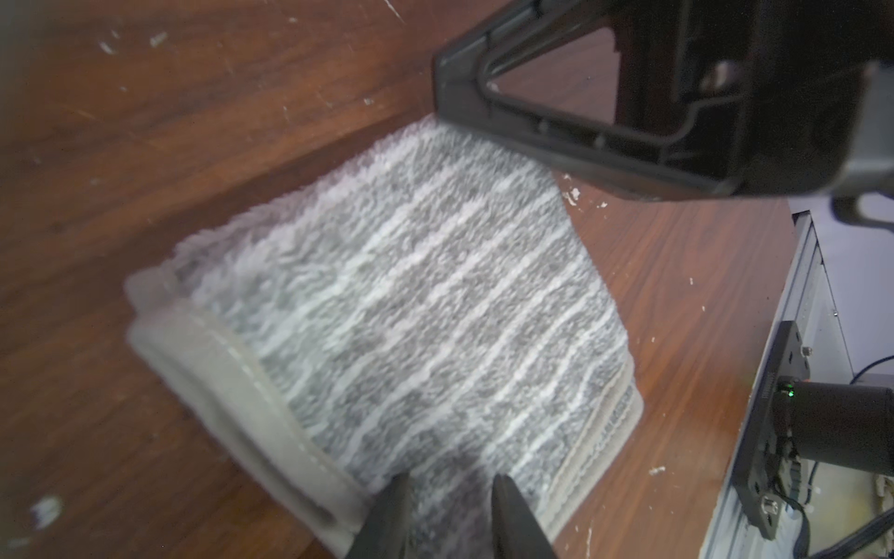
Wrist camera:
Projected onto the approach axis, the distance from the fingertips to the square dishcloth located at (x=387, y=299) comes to 17 millimetres.
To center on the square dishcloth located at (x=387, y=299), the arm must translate left.
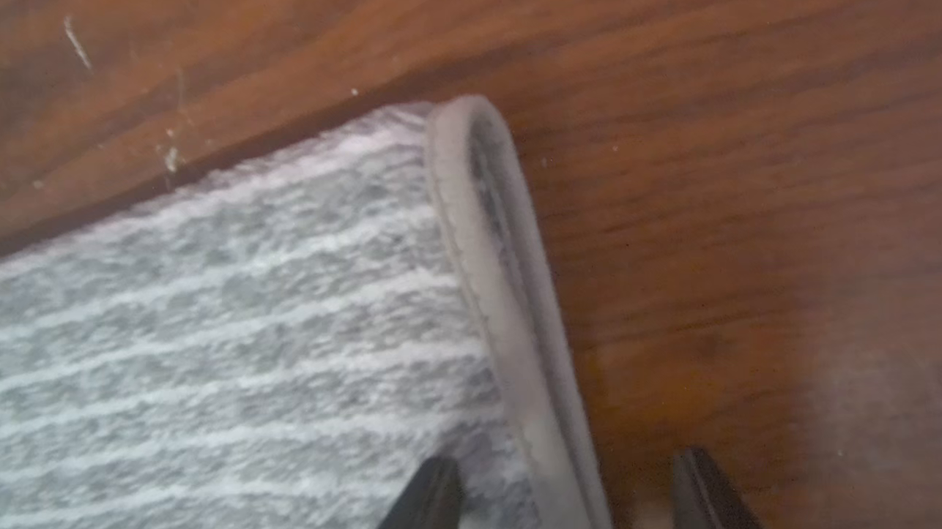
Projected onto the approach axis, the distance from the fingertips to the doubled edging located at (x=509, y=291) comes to 9 millimetres.
